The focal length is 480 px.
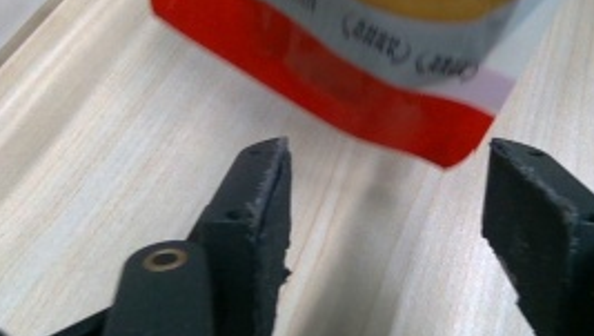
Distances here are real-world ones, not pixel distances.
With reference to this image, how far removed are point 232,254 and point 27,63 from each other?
0.412 feet

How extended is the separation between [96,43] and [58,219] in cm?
6.1

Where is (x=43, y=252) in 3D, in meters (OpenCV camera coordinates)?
(-0.067, 0.022, 0.137)

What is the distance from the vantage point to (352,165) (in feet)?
0.494

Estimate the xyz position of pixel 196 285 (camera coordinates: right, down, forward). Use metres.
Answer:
(-0.013, 0.015, 0.064)

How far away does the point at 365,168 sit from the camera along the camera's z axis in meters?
0.151

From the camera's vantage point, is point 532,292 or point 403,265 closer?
point 532,292

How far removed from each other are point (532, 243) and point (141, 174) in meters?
0.110

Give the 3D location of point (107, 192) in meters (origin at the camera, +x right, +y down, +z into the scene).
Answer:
(-0.054, 0.007, 0.145)

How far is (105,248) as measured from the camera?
0.453 feet

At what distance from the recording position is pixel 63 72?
160mm

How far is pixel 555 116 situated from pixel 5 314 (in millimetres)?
176

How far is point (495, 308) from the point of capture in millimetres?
134

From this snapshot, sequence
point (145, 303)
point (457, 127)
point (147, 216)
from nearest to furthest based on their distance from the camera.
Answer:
1. point (145, 303)
2. point (457, 127)
3. point (147, 216)

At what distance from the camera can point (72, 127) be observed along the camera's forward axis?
0.152 metres

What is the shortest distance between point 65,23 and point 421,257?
0.459 feet

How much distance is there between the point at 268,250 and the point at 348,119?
6.2cm

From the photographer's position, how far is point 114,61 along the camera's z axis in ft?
0.535

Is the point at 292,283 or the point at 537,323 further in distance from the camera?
the point at 292,283

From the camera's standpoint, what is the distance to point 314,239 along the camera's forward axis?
0.462ft

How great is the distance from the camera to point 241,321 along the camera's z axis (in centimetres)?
7.5

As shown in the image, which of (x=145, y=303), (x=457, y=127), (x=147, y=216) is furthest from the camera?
(x=147, y=216)

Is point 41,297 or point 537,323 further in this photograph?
point 41,297
